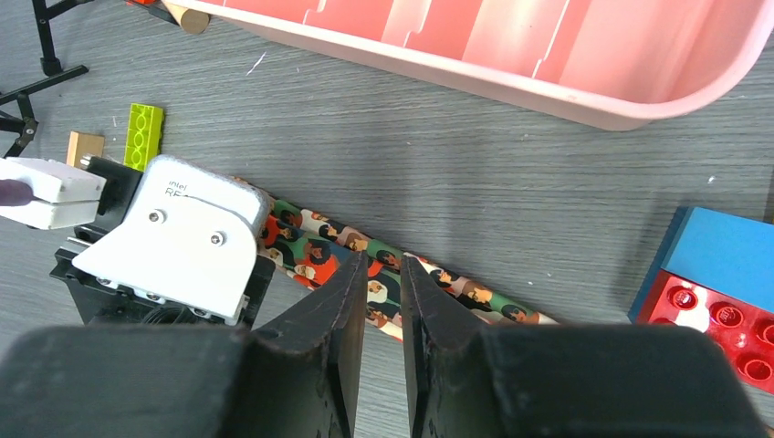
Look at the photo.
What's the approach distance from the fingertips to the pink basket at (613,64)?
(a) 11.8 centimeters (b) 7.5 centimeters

a

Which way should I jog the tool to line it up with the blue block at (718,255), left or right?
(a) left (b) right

b

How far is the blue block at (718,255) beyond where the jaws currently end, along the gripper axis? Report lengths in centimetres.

1.1 centimeters

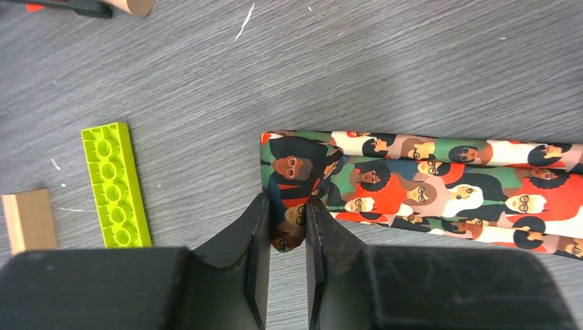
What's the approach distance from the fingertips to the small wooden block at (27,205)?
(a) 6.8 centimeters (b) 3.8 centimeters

b

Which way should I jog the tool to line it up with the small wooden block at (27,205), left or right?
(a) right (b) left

b

